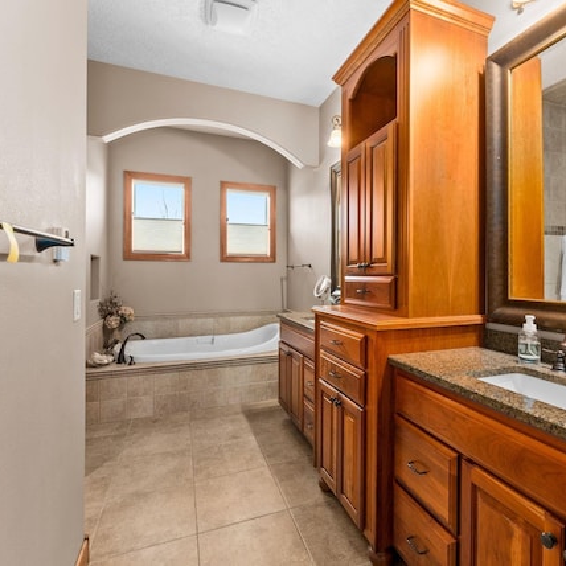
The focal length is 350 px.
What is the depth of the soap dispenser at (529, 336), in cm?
137.2
